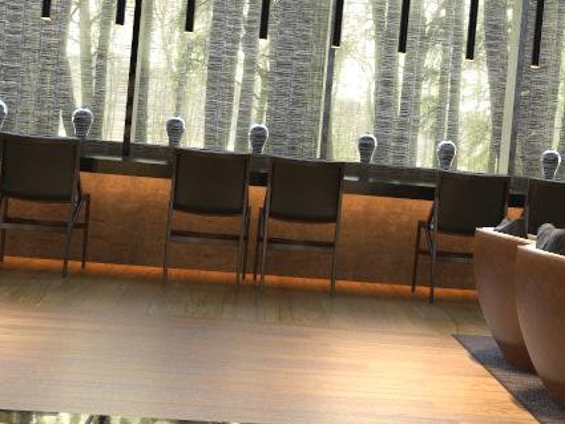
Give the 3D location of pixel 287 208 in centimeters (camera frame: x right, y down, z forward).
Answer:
(4, -3, 725)

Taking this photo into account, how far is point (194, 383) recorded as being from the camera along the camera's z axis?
14.7 feet

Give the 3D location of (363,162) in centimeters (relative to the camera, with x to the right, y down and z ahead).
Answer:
(64, -39, 925)

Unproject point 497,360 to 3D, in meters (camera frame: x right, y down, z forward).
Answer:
(0.99, 0.69, 5.38)

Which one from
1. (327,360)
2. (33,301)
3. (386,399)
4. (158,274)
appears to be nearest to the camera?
(386,399)

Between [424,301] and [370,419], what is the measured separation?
3274 millimetres

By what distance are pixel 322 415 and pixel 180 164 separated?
10.9ft

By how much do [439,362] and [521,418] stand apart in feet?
3.33

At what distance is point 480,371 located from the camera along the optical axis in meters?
5.10

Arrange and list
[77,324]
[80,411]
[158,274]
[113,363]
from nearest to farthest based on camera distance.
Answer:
1. [80,411]
2. [113,363]
3. [77,324]
4. [158,274]

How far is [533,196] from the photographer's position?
7.27 m

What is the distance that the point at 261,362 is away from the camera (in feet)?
16.3

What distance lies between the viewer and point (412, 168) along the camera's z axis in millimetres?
9256

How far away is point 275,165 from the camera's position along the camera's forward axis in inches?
283

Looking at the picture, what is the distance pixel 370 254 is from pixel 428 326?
1.77 m

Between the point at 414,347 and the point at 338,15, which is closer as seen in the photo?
the point at 414,347

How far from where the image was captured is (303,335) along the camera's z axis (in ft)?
18.7

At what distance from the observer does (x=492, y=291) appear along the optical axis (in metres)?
5.19

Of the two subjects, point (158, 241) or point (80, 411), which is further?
point (158, 241)

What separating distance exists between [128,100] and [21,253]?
168cm

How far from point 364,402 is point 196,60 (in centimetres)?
1808

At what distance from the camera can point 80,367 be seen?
15.1 feet
